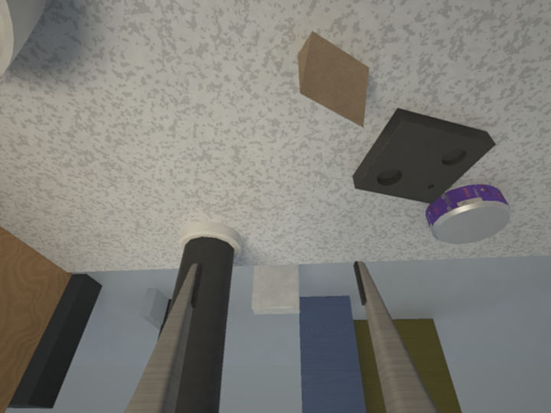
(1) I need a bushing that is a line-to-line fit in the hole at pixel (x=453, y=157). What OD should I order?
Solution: about 2 cm
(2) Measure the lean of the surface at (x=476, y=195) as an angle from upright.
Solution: about 0°
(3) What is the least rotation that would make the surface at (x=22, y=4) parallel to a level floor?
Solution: about 82°
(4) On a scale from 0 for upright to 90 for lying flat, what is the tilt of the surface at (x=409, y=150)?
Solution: about 90°
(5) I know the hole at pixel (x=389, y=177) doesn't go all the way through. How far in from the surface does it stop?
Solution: about 1 cm
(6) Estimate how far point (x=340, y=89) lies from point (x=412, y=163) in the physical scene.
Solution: about 12 cm
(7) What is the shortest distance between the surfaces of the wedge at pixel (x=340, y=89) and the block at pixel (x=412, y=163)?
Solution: about 5 cm
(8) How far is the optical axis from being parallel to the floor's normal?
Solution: about 51°
